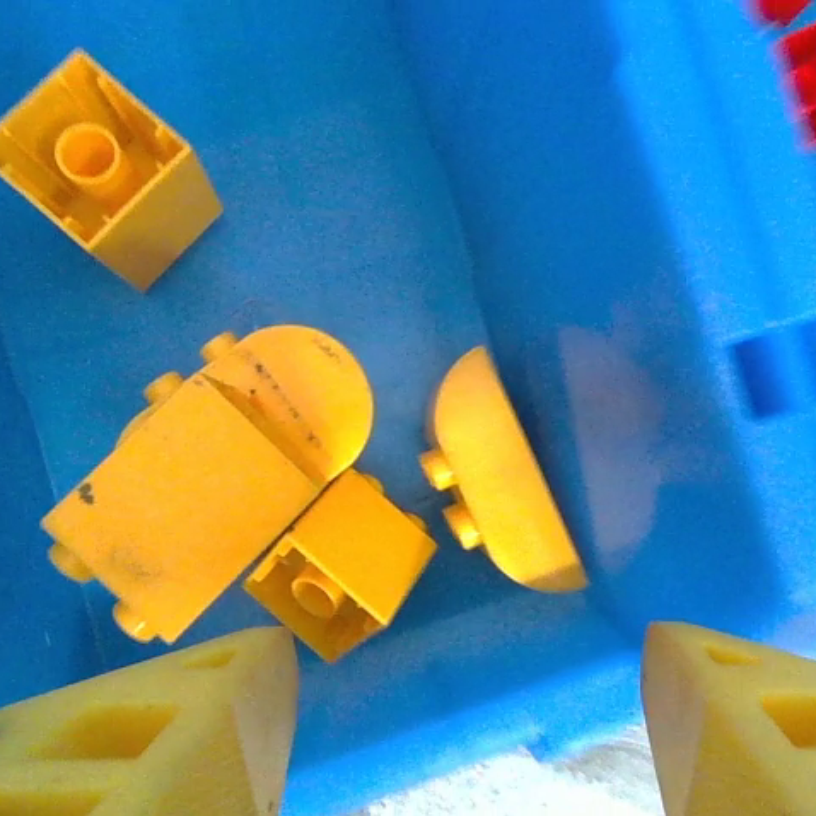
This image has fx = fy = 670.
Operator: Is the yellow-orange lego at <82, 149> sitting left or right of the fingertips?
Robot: Left
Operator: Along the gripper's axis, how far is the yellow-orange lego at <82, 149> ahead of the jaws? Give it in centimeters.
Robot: 8.5 cm
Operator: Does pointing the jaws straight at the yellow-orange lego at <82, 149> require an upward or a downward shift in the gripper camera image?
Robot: Up
